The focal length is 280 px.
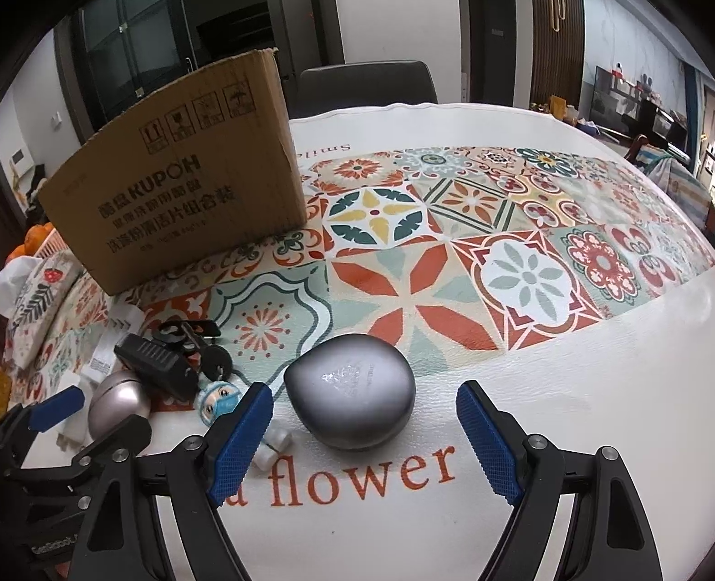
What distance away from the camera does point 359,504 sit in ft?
0.318

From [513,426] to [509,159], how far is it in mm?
342

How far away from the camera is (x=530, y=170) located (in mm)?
275

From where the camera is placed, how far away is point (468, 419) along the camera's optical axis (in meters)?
0.096

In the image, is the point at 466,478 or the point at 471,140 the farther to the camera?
the point at 471,140

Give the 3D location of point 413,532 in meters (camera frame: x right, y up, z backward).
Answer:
(0.024, -0.103, -0.085)

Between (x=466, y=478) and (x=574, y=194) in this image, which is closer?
(x=466, y=478)

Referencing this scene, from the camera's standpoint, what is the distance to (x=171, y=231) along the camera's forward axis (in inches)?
7.46

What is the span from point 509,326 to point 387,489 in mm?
111

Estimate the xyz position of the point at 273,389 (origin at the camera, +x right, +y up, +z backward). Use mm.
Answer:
(-46, -52, -139)

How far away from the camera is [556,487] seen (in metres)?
0.044

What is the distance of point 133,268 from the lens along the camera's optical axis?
20.0 cm

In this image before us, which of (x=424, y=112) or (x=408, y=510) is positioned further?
(x=424, y=112)

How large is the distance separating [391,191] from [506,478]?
245mm

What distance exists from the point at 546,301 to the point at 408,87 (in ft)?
2.359

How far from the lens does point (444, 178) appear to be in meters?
0.264

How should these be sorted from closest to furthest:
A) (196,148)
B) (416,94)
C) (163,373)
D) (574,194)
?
(163,373)
(196,148)
(574,194)
(416,94)

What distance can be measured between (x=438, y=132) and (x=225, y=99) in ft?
1.116

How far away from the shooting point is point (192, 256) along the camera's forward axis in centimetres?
21.5

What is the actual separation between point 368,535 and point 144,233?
25.6cm

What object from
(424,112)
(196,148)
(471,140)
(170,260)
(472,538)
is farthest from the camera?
(424,112)

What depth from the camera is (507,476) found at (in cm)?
5.9

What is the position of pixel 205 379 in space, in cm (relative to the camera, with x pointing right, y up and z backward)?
(-9.2, -5.2, -14.5)
